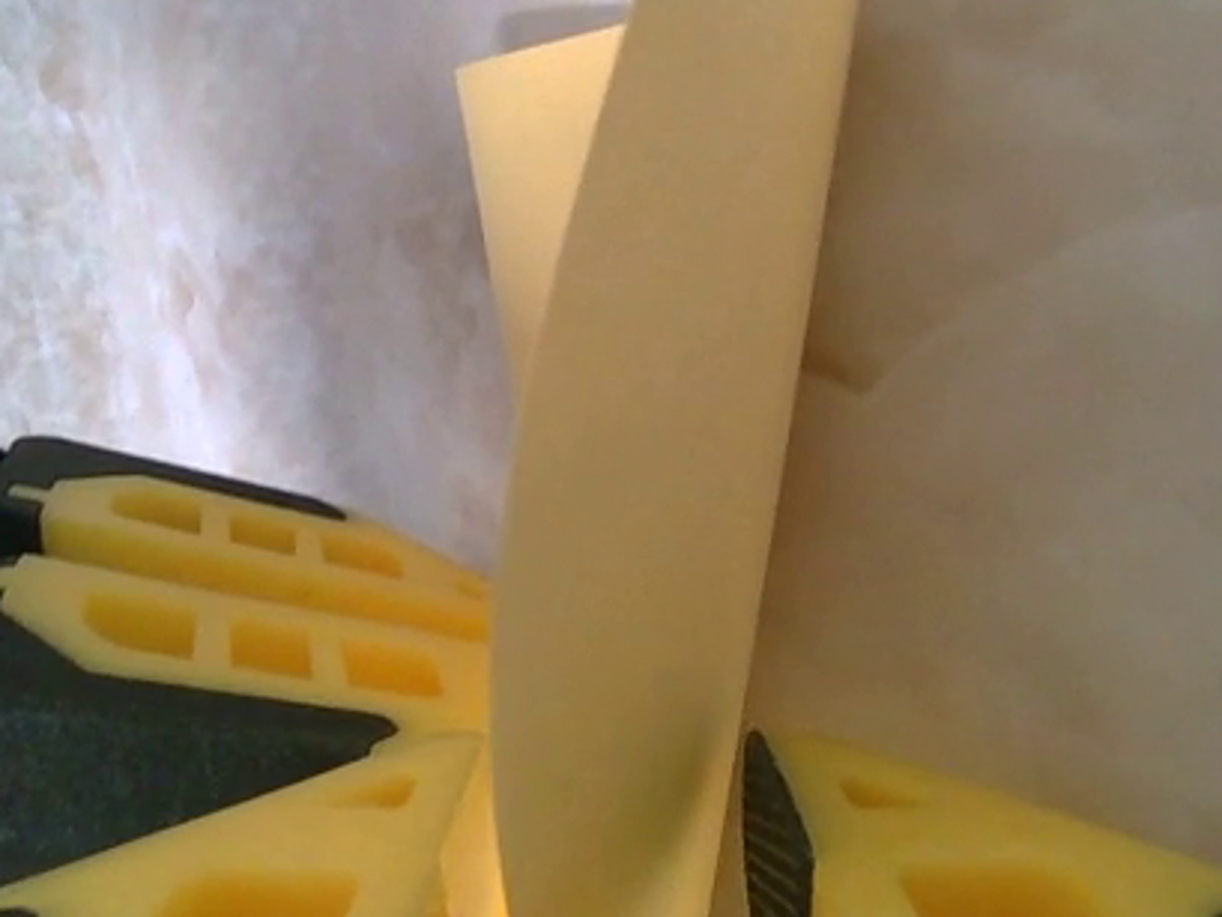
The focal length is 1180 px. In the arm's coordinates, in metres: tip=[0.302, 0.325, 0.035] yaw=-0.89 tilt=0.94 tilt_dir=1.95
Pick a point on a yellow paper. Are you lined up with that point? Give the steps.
Yellow paper: pixel (655, 213)
Where the gripper would land if lowered vertically: (835, 698)
Gap right in the image ≈ 0.016 m (measured parallel to the ground, though from here the point appears left of the landing spot)
Gap up in the image ≈ 0.048 m
Image right, in the arm's axes = (cos(yaw), sin(yaw)) = (cos(-0.89), sin(-0.89)) = (0.629, -0.777)
Image up, in the arm's axes = (-sin(yaw), cos(yaw)) = (0.777, 0.629)
Move = gap right · image right + gap up · image up = 0.016 · (0.629, -0.777) + 0.048 · (0.777, 0.629) = (0.047, 0.018) m
Goal = tip + move = (0.302, 0.325) + (0.047, 0.018) = (0.349, 0.343) m
Distance to move = √(0.047² + 0.018²) = 0.050 m
Lined up (within 0.02 m)? 0.050 ≥ 0.02, so no
